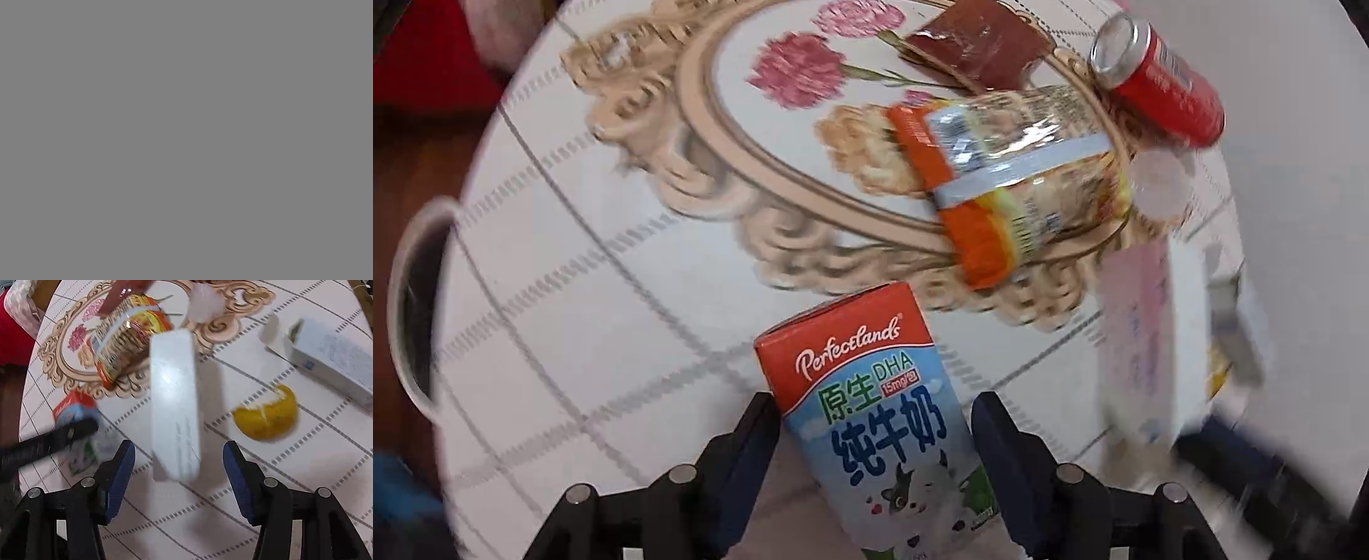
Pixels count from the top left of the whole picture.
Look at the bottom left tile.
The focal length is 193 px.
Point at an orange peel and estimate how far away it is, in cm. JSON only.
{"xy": [269, 412], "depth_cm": 13.0}
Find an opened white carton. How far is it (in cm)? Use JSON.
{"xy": [339, 367], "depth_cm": 10.9}
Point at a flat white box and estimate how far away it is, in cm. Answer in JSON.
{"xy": [175, 401], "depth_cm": 14.7}
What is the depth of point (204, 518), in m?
0.150
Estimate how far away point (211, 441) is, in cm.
16.5
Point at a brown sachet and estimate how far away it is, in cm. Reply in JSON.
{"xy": [125, 290], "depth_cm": 23.2}
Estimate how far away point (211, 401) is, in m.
0.173
